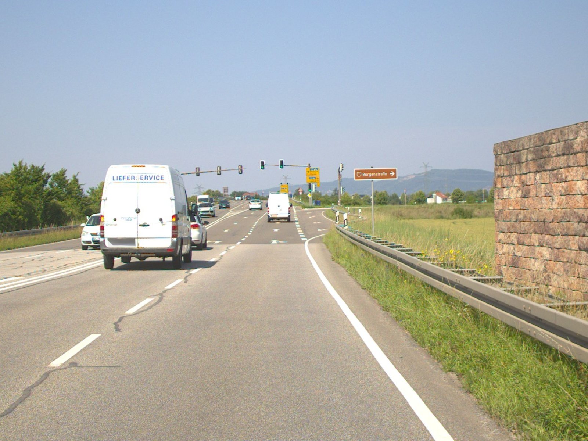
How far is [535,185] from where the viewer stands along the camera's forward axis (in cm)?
1625

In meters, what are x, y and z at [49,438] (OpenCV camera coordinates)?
(-1.63, 1.44, 8.36)

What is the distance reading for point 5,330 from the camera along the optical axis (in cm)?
1577

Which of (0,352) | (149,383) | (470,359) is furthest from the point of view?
(0,352)

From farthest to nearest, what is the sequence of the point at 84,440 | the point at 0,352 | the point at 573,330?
the point at 0,352
the point at 573,330
the point at 84,440

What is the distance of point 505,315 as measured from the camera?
38.8ft

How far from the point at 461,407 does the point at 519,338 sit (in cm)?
186

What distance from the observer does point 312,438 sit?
837 centimetres

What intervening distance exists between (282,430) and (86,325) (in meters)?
8.14

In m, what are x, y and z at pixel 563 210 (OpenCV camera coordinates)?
(3.20, -0.12, 14.99)

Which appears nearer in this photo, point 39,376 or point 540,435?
point 540,435

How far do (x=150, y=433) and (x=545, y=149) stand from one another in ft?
28.4

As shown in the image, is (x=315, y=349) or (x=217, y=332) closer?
(x=315, y=349)

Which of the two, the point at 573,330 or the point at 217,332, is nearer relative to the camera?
the point at 573,330

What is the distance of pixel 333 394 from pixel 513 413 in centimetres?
196

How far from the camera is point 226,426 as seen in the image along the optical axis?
876 centimetres

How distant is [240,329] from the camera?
15832 mm

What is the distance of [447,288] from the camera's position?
52.5 feet

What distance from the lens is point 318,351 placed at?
13.4 metres

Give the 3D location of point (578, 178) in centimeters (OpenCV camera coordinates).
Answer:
(321, -47, 1420)

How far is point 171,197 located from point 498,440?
22610mm

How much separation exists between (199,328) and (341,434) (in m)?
7.63

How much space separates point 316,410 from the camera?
9.46 meters
